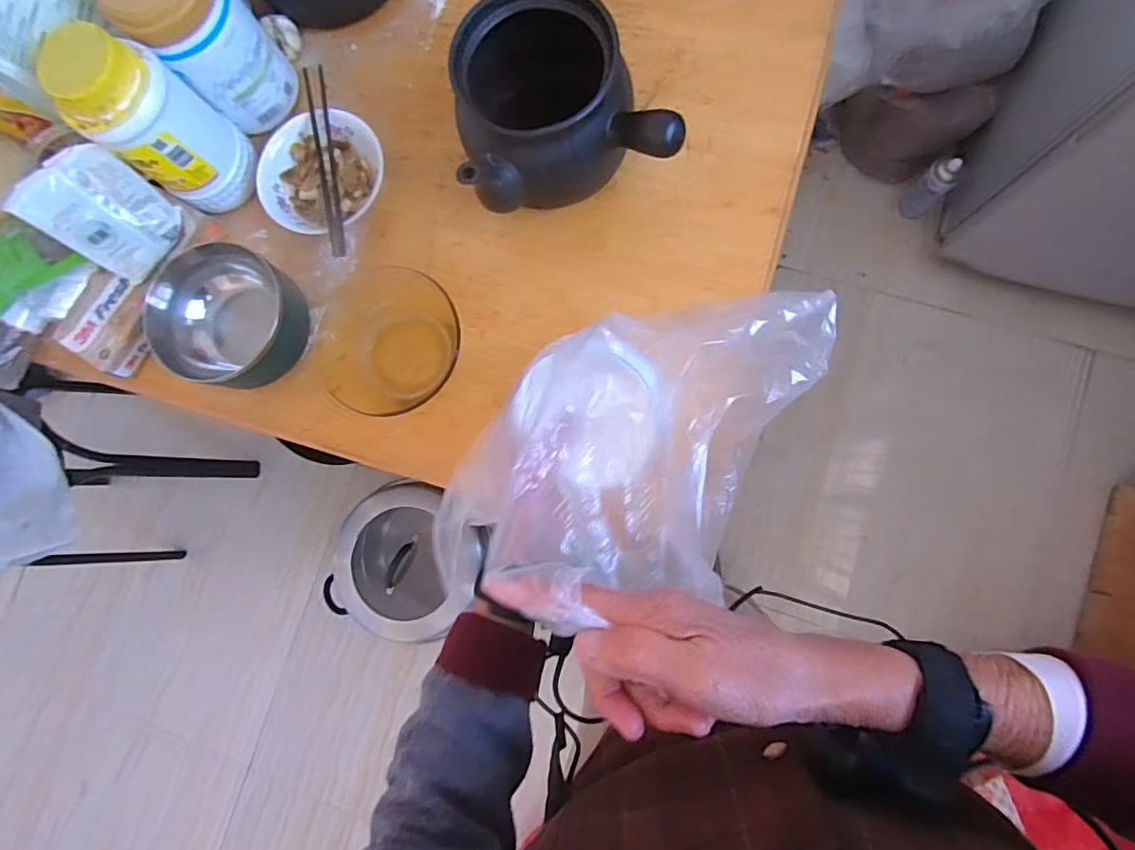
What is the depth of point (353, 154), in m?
0.650
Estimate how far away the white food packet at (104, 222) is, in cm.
62.4
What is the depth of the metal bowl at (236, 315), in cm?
64.8
